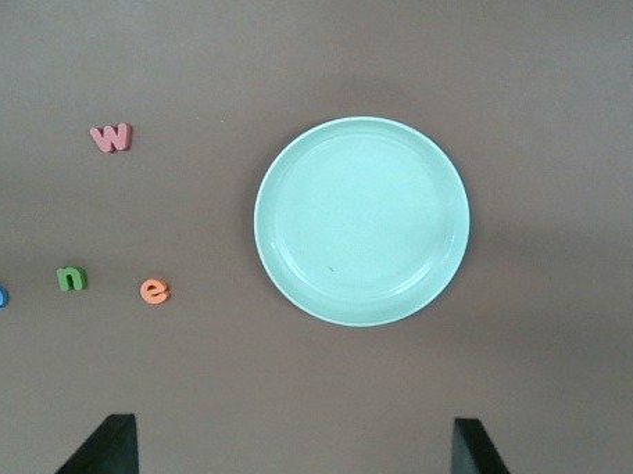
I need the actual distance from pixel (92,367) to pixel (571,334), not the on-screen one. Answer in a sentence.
I'd say 0.499m.
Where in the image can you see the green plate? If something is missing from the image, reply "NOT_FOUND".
(360,218)
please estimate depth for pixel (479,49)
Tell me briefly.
About 0.474m.
